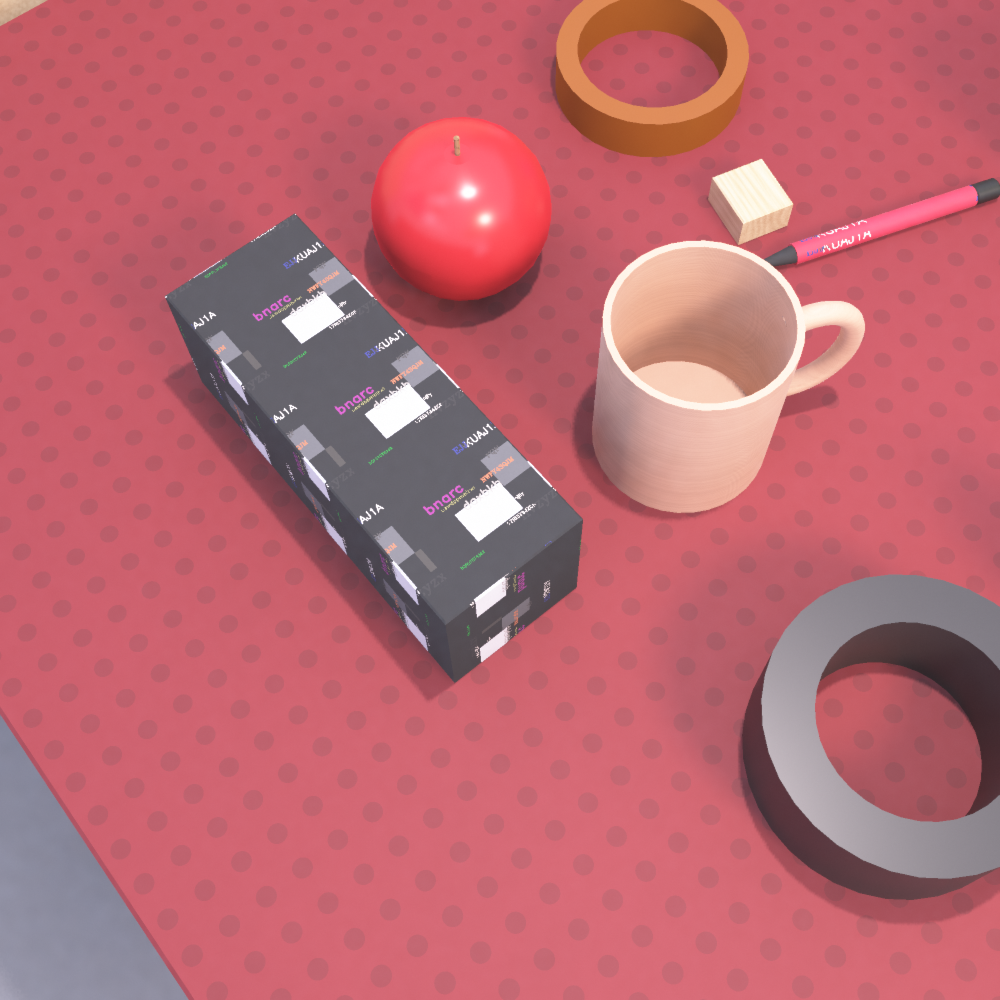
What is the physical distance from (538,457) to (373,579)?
0.10 m

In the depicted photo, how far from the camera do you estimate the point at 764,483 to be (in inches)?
22.68

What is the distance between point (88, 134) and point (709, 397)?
0.35 meters

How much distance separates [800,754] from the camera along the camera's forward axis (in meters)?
0.47

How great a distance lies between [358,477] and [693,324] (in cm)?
17.1

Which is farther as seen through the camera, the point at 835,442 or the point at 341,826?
the point at 835,442

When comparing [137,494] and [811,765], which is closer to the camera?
[811,765]

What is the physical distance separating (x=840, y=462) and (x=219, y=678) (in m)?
0.29

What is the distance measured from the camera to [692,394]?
0.59 metres

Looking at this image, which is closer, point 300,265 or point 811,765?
point 811,765

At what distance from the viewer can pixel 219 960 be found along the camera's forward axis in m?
0.49

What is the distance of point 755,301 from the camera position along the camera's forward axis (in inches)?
21.15

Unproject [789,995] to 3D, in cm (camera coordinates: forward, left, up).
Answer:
(48.4, -10.8, -18.5)

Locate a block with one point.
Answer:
(750,201)

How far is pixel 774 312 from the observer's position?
1.736 feet

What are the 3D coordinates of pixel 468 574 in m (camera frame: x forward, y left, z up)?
(0.483, 0.012, -0.028)

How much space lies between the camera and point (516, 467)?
50.2 centimetres

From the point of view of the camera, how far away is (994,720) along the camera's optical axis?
1.656 ft
